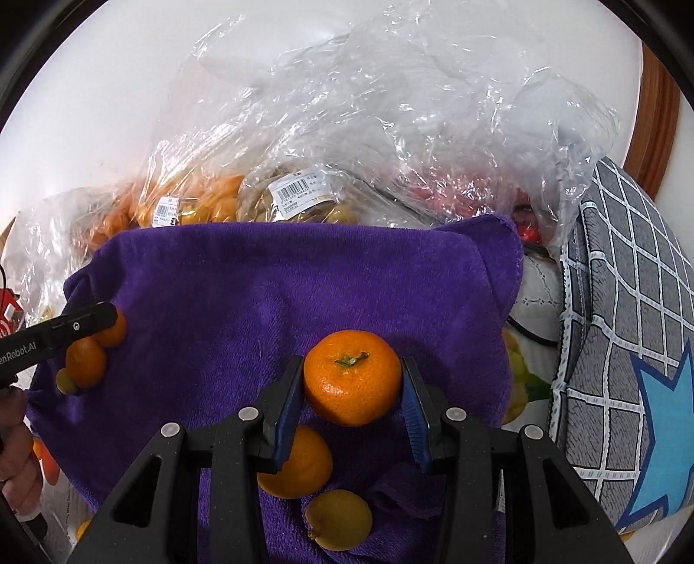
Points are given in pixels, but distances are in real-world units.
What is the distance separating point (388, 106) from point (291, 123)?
0.09 meters

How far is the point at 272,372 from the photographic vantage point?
136 mm

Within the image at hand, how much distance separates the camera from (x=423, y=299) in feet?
0.49

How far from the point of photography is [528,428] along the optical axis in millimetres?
63

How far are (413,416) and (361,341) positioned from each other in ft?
0.12

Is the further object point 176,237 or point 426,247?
point 176,237

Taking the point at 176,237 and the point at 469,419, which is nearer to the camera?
the point at 469,419

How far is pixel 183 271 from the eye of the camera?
7.44 inches

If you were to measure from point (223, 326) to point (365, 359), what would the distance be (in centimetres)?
10.4

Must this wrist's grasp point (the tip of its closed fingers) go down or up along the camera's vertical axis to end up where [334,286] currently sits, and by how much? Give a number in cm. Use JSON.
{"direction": "up", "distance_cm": 4.2}

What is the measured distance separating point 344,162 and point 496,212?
0.12m

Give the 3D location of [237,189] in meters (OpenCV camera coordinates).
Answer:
(-0.110, -0.101, 0.227)

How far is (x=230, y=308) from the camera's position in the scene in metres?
0.17

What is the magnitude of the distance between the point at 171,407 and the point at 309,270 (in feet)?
0.41

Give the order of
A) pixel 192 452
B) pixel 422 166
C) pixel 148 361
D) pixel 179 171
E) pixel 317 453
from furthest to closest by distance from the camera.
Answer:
pixel 179 171 > pixel 422 166 > pixel 148 361 > pixel 317 453 > pixel 192 452

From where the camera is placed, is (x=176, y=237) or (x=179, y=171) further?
(x=179, y=171)

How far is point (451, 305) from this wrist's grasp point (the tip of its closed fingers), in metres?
0.06

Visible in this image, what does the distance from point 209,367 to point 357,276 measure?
0.352 ft

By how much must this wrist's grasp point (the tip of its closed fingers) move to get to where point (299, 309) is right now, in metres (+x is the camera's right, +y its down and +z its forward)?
(-0.033, -0.028, 0.032)

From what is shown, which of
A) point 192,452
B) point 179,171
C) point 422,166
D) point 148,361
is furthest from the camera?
point 179,171

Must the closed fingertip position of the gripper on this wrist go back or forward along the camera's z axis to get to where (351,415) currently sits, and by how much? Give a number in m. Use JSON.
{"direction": "back", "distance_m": 0.035}

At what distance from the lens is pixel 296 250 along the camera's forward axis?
0.17 m

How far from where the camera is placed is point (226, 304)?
0.17m

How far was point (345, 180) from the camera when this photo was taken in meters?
0.18

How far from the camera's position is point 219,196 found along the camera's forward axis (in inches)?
8.59

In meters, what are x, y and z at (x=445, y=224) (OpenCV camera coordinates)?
(0.062, -0.046, 0.165)

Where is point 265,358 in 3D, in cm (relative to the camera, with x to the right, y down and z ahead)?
(-4.8, 3.6, 14.1)
